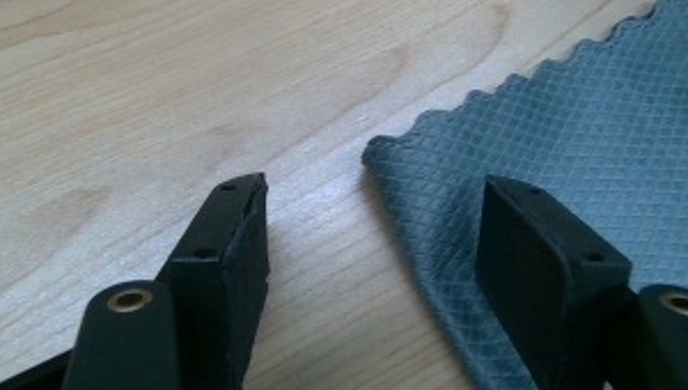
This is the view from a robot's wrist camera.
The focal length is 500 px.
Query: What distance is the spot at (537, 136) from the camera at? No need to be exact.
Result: 4 in.
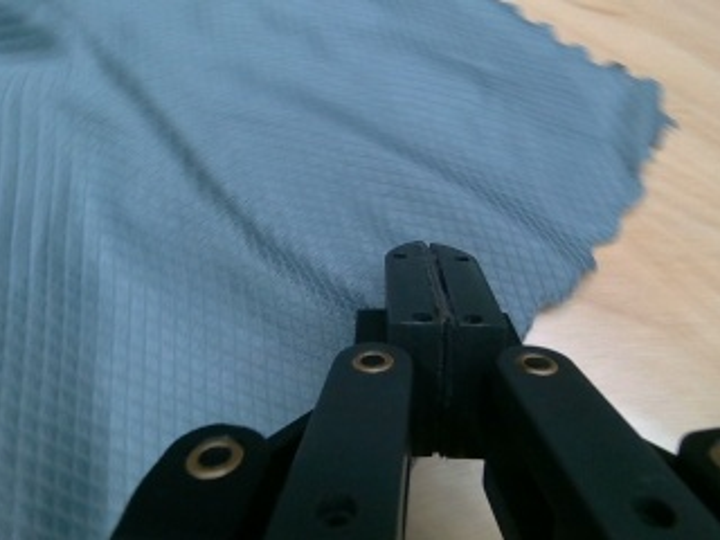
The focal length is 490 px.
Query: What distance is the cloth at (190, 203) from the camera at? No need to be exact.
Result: 4 in.
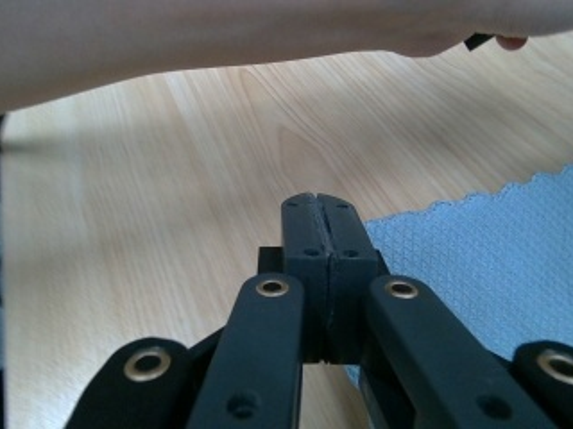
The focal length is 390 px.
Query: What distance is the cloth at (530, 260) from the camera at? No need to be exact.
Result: 6 in.
